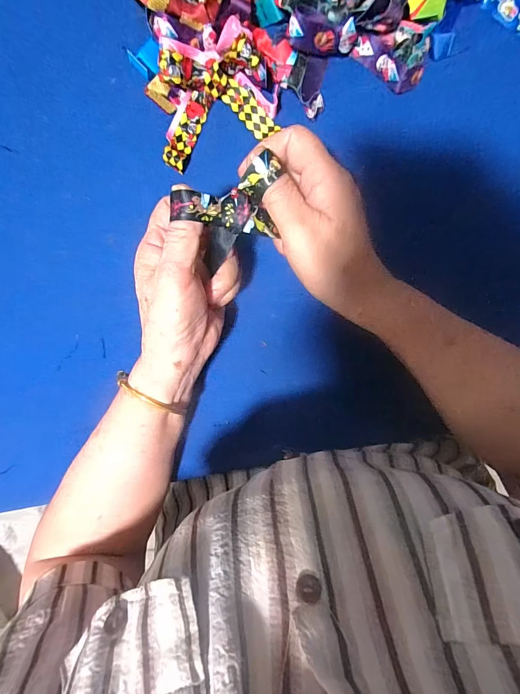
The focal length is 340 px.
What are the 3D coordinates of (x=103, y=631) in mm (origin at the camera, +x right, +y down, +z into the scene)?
(-78, 142, 171)

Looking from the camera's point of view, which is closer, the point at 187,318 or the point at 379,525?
the point at 379,525

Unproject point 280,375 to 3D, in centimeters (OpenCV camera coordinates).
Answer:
(2.0, 2.8, 33.4)

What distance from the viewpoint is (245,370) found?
335 mm

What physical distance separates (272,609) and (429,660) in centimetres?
6.9

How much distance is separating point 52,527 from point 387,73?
18.83 inches

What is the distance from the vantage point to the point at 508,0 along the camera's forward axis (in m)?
0.284

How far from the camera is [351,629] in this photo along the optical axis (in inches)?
6.20

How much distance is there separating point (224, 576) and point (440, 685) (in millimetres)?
97

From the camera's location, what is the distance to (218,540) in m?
0.184

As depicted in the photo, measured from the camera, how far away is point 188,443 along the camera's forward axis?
34.6 cm

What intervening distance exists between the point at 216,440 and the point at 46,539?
0.526 feet

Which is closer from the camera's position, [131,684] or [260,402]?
[131,684]

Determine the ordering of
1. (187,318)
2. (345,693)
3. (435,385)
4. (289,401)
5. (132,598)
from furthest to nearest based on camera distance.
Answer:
(289,401) → (435,385) → (187,318) → (132,598) → (345,693)

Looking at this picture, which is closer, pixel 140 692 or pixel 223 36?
pixel 140 692

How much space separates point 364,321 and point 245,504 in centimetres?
14.5

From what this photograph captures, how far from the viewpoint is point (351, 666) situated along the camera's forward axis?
14.6 centimetres

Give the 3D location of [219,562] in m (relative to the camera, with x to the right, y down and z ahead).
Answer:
(-0.020, 0.109, 0.174)

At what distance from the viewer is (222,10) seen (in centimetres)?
27.8

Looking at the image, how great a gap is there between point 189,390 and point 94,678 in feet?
0.590

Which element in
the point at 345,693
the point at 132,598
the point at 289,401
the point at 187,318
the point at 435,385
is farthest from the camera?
the point at 289,401

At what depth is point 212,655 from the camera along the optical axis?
0.148 metres

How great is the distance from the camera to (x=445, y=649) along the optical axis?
5.63 inches
